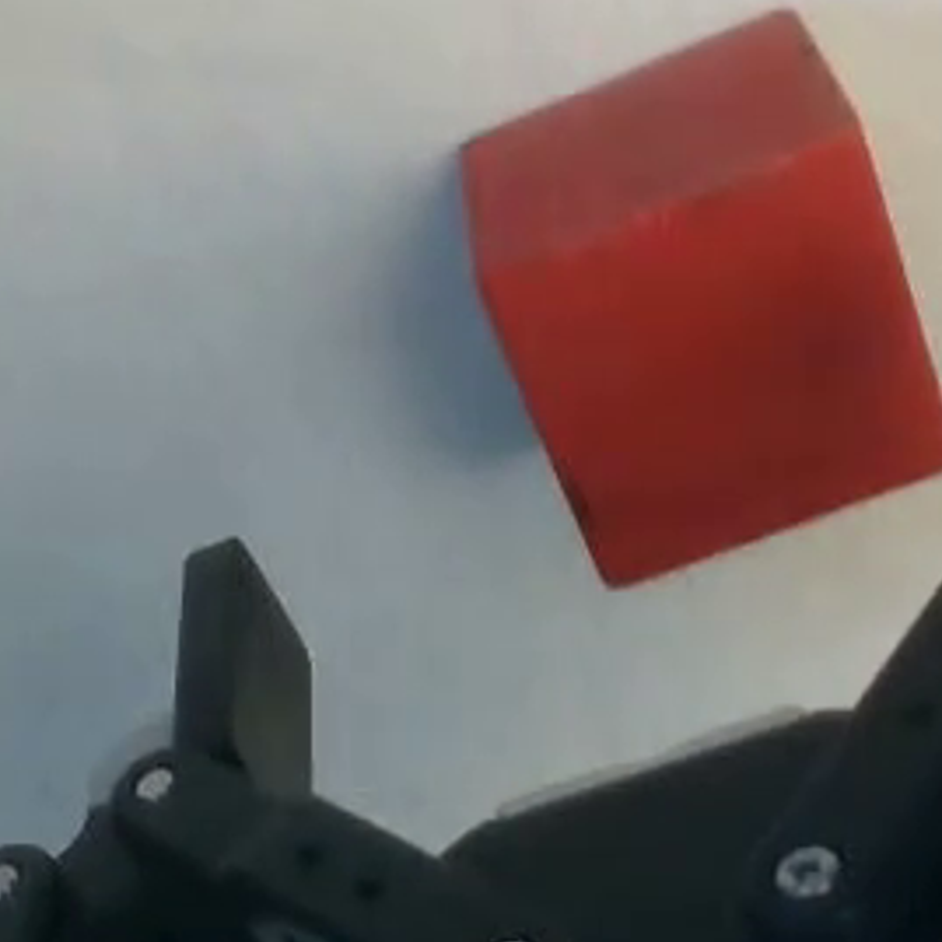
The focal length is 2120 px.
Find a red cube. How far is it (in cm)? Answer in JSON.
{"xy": [709, 292], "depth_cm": 25.9}
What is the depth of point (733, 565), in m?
0.338
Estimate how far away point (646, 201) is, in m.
0.258
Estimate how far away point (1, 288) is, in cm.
31.4
